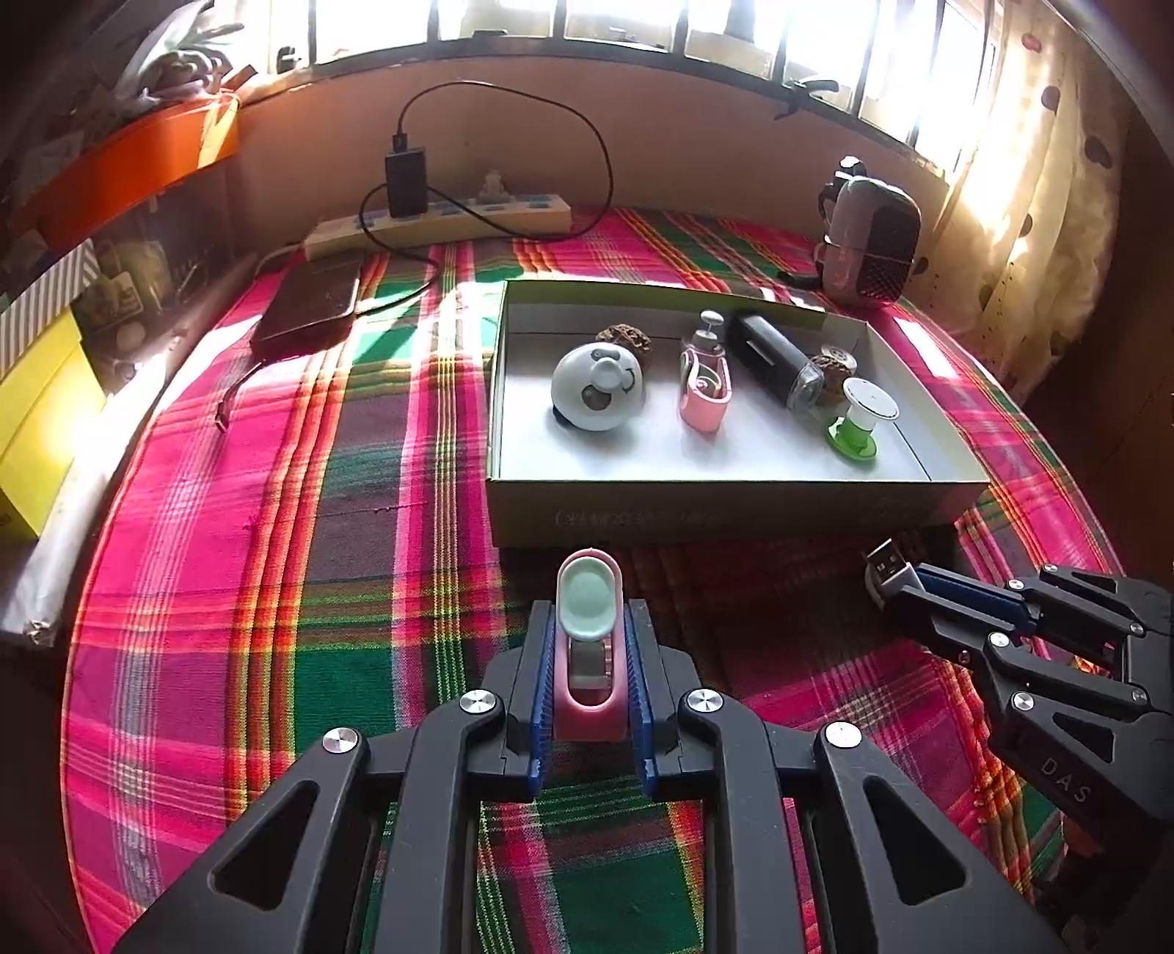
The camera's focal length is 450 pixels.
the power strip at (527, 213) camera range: 352 mm
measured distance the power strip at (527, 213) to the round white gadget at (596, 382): 272 mm
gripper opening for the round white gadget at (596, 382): 40 mm
